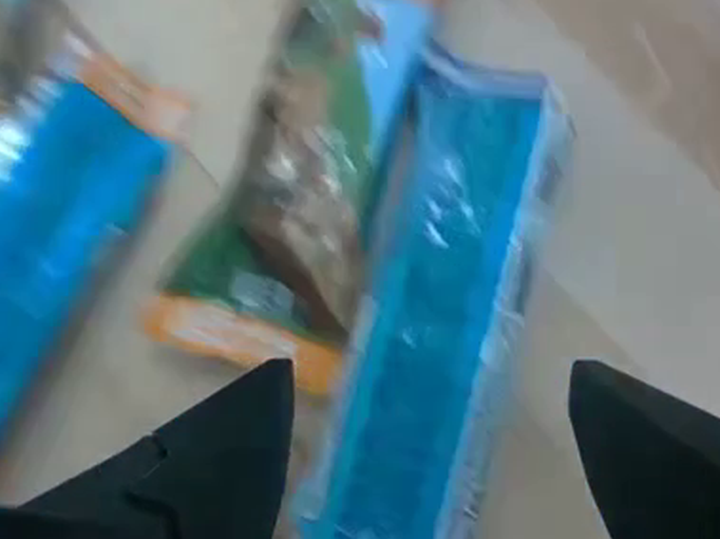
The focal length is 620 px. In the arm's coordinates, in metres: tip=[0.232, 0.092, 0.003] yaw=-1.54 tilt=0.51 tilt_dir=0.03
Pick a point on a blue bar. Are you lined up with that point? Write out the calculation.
Blue bar: at (428, 369)
Going straight down, the gripper lands at: (427, 381)
Error right in the image ≈ 0.000 m
Error up in the image ≈ 0.002 m
Image right, in the arm's axes = (cos(yaw), sin(yaw)) = (cos(-1.54), sin(-1.54)) = (0.031, -1.000)
Image up, in the arm's axes = (-sin(yaw), cos(yaw)) = (1.000, 0.031)
Move = error right × image right + error up × image up = 0.000 × (0.031, -1.000) + 0.002 × (1.000, 0.031) = (0.002, 0.000) m
New position = tip + move = (0.232, 0.092) + (0.002, 0.000) = (0.234, 0.092) m
Distance to move = √(0.002² + 0.000²) = 0.002 m
Lined up (within 0.02 m)? 0.002 < 0.02, so yes
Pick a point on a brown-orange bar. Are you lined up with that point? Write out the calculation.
Brown-orange bar: at (306, 217)
Going straight down, the gripper lands at: (427, 381)
Error right in the image ≈ -0.025 m
Error up in the image ≈ 0.033 m
Image right, in the arm's axes = (cos(yaw), sin(yaw)) = (cos(-1.54), sin(-1.54)) = (0.031, -1.000)
Image up, in the arm's axes = (-sin(yaw), cos(yaw)) = (1.000, 0.031)
Move = error right × image right + error up × image up = -0.025 × (0.031, -1.000) + 0.033 × (1.000, 0.031) = (0.032, 0.026) m
New position = tip + move = (0.232, 0.092) + (0.032, 0.026) = (0.264, 0.118) m
Distance to move = √(0.032² + 0.026²) = 0.041 m
Lined up (within 0.02 m)? 0.041 ≥ 0.02, so no
